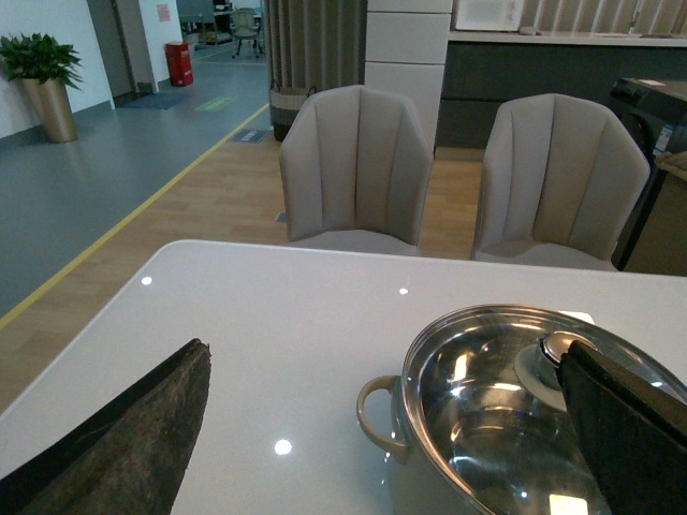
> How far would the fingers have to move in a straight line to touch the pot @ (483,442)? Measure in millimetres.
Around 377 mm to the pot @ (483,442).
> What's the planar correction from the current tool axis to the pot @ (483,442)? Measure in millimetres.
It's 131 mm to the right and 293 mm down in the gripper's frame.
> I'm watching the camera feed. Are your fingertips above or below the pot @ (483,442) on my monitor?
In the picture, the fingertips are above the pot @ (483,442).
